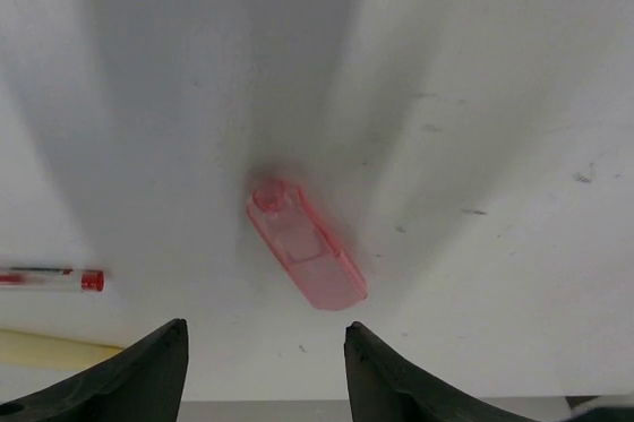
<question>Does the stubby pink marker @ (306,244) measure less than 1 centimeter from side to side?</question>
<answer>No</answer>
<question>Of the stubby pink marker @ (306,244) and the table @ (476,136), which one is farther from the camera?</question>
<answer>The stubby pink marker</answer>
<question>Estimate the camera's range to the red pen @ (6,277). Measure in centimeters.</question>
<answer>18.8 centimeters</answer>
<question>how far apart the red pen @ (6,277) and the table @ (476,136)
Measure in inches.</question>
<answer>7.5 inches</answer>
